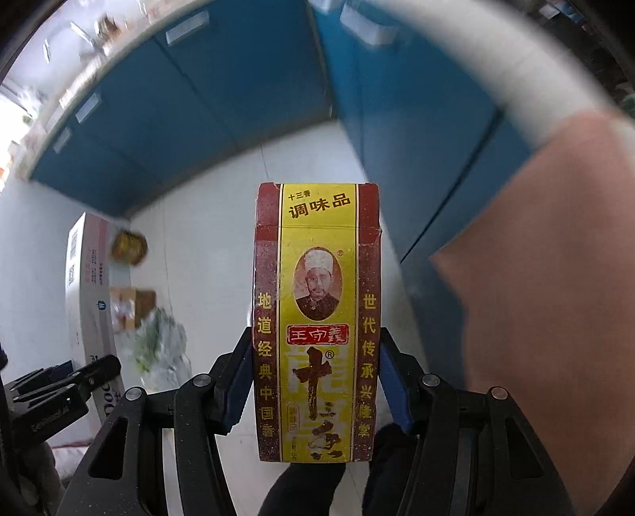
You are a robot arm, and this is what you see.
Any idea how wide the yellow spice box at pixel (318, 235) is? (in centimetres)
about 5.7 cm
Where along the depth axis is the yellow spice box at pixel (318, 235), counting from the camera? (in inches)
about 4.3 in
